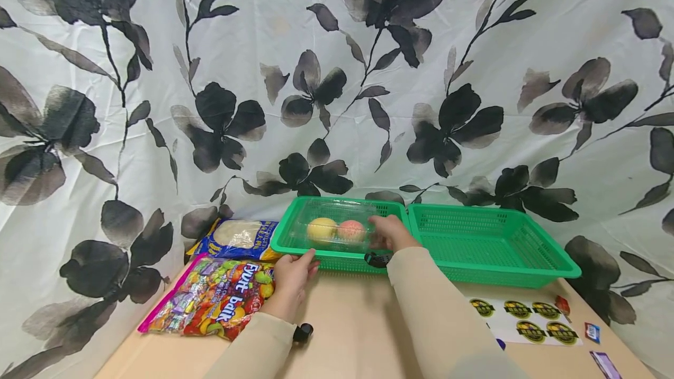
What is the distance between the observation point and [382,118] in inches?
24.79

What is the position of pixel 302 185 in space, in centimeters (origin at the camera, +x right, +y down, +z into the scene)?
(-10.6, -1.6, 76.9)

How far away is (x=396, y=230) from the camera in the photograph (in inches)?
20.66

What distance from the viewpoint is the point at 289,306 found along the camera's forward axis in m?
0.456

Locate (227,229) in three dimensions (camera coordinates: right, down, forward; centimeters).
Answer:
(-32.4, 13.3, 73.4)

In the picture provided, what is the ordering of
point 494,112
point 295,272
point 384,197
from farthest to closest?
1. point 384,197
2. point 494,112
3. point 295,272

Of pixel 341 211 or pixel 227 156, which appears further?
pixel 341 211

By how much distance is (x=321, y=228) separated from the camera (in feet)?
1.998

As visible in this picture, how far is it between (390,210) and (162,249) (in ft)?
1.971

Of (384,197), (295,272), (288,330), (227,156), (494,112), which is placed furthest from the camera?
(384,197)

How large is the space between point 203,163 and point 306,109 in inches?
11.81

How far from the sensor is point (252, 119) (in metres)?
0.635

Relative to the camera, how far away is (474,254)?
0.715 m

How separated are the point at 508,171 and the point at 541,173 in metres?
0.075

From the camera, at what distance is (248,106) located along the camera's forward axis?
0.616 m

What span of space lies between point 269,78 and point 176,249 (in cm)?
52.1

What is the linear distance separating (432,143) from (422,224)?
0.936 feet

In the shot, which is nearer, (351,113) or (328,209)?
(351,113)

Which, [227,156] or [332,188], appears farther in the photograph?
[332,188]

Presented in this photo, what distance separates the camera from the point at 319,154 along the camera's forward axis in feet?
2.309

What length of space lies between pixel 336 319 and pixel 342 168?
1.388ft

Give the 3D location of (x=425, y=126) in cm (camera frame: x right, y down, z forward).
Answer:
(22.2, -17.7, 62.1)

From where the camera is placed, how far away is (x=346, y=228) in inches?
25.29
